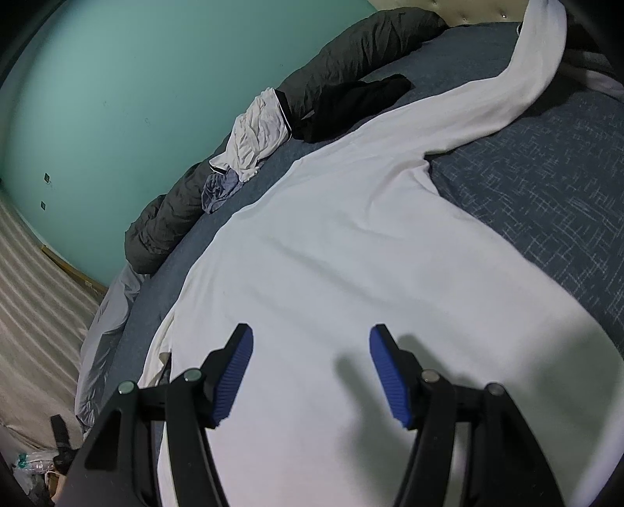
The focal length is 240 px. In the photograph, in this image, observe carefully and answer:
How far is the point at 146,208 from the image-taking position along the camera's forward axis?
38.55 inches

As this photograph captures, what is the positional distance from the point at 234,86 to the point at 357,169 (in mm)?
1019

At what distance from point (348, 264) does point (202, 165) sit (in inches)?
35.10

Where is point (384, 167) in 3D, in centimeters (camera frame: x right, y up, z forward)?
(8.0, 10.9, 23.8)

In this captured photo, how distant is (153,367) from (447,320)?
47.1cm

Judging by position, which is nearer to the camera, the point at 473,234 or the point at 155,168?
the point at 473,234

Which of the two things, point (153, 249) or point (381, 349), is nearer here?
point (381, 349)

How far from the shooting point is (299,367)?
0.566 ft

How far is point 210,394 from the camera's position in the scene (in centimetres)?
6.9

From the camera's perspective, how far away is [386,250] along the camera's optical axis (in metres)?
0.181

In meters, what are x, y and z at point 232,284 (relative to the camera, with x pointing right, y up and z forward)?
(-0.111, -0.024, 0.327)

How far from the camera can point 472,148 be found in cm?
17.9

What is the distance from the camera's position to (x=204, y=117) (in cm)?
92.3

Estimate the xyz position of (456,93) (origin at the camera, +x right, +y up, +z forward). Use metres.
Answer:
(0.208, 0.250, 0.226)

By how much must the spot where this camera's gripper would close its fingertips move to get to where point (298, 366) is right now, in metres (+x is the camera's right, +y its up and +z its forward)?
(-0.011, -0.039, 0.045)

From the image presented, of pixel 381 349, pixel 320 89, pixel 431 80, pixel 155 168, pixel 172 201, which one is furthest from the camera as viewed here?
pixel 155 168

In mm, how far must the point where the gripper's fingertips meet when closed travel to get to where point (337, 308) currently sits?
56

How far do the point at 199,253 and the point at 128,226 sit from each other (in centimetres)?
108.8

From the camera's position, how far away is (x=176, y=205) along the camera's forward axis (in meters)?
0.818

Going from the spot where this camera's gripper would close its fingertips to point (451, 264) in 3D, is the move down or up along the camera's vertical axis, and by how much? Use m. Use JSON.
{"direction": "up", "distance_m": 0.039}

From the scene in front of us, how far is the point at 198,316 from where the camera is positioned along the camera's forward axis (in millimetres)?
346

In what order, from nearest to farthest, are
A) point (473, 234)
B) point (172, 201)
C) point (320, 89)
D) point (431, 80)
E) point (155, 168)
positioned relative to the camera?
point (473, 234), point (431, 80), point (320, 89), point (172, 201), point (155, 168)

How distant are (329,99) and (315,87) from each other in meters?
0.342

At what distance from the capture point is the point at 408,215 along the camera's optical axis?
18.2 centimetres

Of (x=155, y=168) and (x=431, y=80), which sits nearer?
(x=431, y=80)

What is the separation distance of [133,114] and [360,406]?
147.5 centimetres

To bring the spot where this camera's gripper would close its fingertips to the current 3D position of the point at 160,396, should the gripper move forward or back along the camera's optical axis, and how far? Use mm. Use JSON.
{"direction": "back", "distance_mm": 64}
